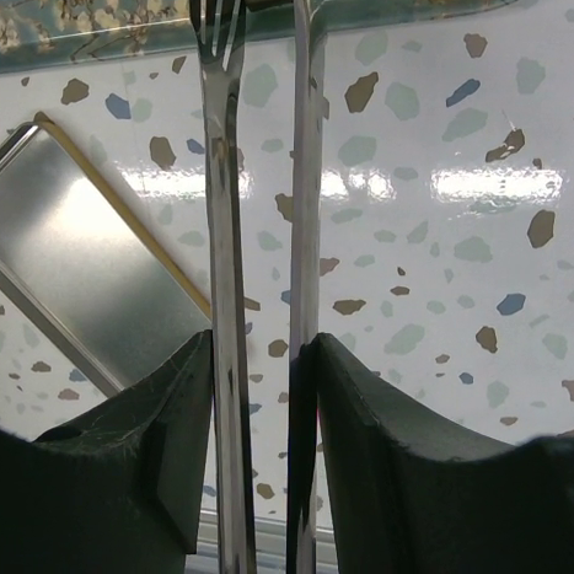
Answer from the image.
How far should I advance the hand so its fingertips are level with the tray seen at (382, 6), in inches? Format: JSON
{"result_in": 5.3}
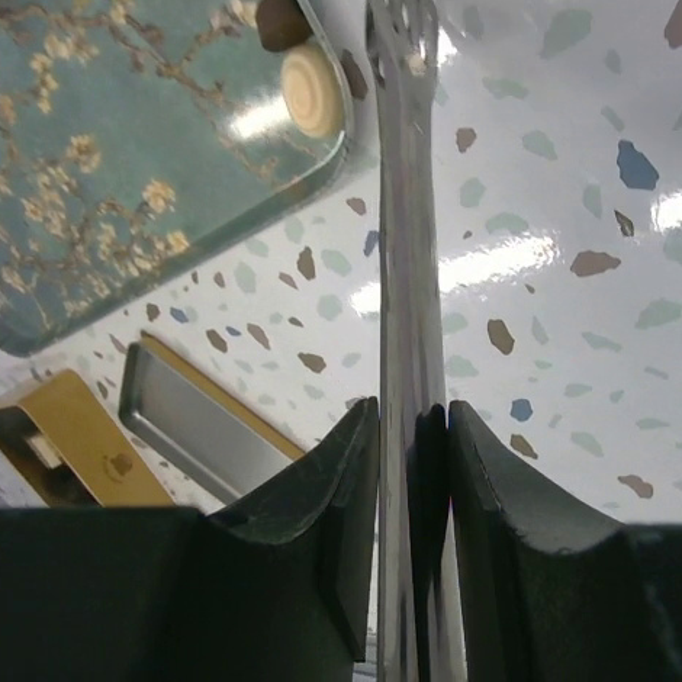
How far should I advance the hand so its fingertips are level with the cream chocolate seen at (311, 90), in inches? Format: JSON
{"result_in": 6.0}
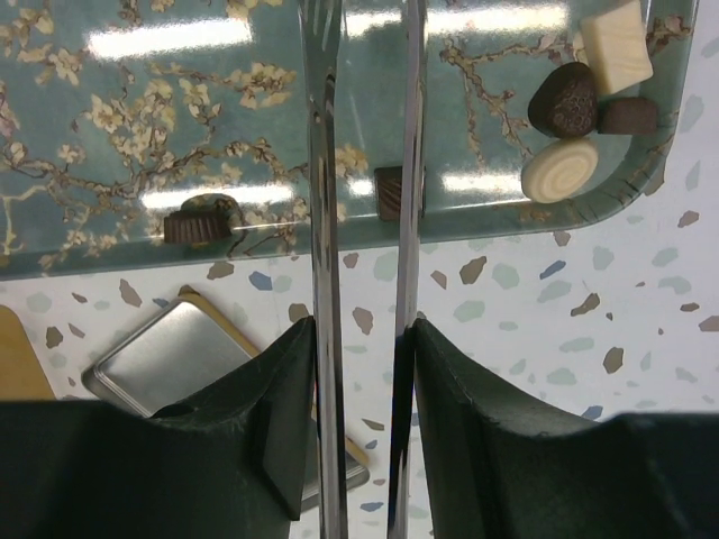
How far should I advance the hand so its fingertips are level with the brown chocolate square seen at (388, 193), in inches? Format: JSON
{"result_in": 3.6}
